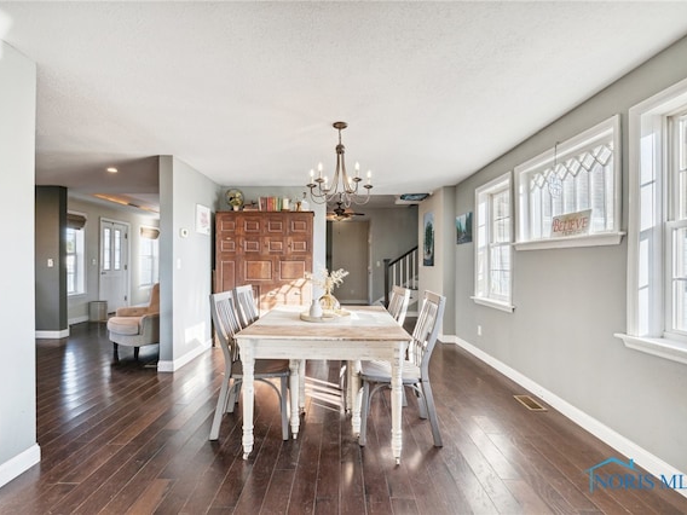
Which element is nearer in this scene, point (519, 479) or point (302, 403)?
point (519, 479)

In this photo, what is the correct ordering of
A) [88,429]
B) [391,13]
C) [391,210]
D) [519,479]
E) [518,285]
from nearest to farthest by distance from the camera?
[391,13], [519,479], [88,429], [518,285], [391,210]

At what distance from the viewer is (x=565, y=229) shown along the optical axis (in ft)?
9.89

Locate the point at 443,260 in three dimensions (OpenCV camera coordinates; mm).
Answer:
(1521, 46, 5679)

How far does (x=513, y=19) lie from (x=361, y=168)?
2876mm

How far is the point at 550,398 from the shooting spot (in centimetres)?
312

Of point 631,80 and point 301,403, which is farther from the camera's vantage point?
point 301,403

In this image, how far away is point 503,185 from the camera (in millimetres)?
4212

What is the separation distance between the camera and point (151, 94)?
2479mm

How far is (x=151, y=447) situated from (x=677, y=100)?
12.0ft

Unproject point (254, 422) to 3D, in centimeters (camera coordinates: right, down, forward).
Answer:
(-66, 123, 270)

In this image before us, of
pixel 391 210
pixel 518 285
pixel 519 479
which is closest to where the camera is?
pixel 519 479

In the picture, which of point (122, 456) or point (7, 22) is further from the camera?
point (122, 456)

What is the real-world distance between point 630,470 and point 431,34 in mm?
2654

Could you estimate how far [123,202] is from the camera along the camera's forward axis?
744 centimetres

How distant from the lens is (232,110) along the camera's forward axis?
109 inches

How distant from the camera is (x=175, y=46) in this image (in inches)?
75.7

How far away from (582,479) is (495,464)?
1.44 feet

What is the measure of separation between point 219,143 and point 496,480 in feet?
11.3

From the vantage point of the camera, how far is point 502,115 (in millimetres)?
2920

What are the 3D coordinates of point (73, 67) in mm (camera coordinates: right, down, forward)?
(-1611, -1134, 2118)

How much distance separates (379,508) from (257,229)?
3968 millimetres

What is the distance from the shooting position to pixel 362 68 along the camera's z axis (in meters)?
2.17
